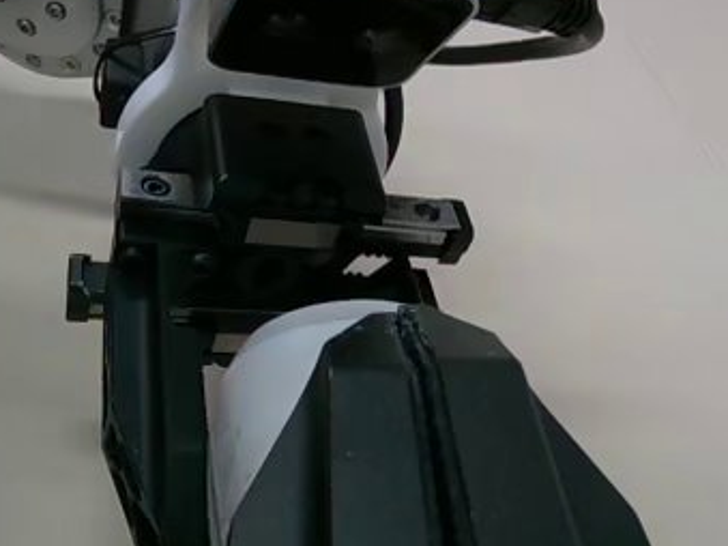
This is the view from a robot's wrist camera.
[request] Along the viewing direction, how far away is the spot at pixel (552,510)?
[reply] approximately 64 mm
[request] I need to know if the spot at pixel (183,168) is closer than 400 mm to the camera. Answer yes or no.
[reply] yes
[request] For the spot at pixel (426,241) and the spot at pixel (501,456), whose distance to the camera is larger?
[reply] the spot at pixel (426,241)
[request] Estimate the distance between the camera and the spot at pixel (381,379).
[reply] approximately 73 mm
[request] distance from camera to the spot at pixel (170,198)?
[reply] approximately 153 mm
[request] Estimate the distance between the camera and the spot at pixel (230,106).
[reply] approximately 160 mm
